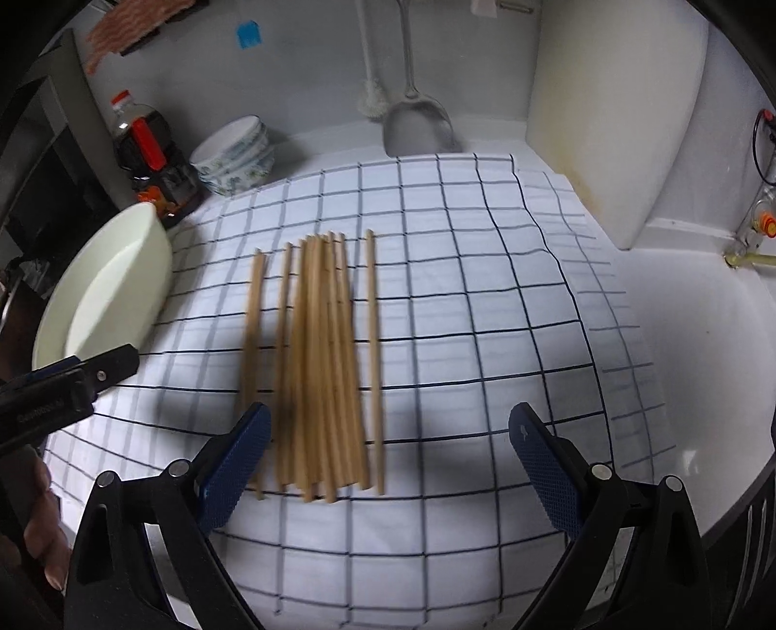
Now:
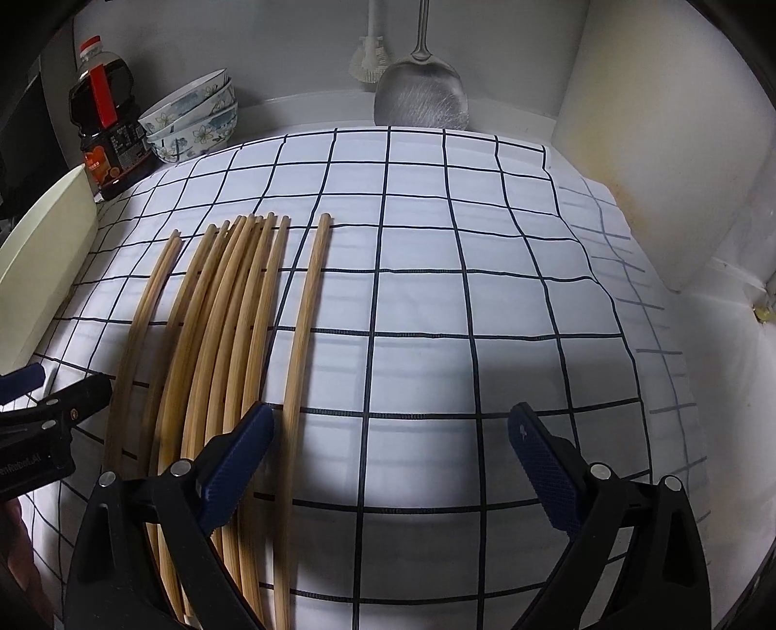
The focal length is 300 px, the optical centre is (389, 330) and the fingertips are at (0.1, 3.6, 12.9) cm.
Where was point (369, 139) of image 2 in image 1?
[385, 169]
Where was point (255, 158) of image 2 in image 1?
[303, 190]
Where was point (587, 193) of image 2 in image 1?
[547, 186]
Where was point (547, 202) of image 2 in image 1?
[516, 199]
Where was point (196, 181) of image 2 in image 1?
[260, 211]
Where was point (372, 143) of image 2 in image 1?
[387, 172]
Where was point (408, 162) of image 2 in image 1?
[415, 184]
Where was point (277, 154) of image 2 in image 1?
[319, 186]
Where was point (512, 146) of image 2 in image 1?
[488, 160]
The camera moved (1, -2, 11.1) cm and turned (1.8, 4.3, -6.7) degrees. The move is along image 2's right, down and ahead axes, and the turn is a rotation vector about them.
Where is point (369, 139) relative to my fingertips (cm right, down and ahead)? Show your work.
Match in image 1: (385, 169)
Lens distortion: too large to triangulate
Estimated depth ≈ 21.8 cm
Right of the camera ≈ -1.7 cm
Down from the camera ≈ -16.4 cm
From the fingertips = (right, down, depth) − fingertips = (-1.7, -16.4, 21.8) − (0.1, 3.6, 12.9) = (-1.8, -20.0, 8.9) cm
If I closed now, would that point be between the fingertips? no
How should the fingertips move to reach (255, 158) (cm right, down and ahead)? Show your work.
Match in image 1: (303, 190)
Lens distortion: too large to triangulate
Estimated depth ≈ 21.3 cm
Right of the camera ≈ -11.9 cm
Down from the camera ≈ -15.2 cm
From the fingertips = (right, down, depth) − fingertips = (-11.9, -15.2, 21.3) − (0.1, 3.6, 12.9) = (-12.0, -18.8, 8.4) cm
If I closed now, would that point be between the fingertips? no
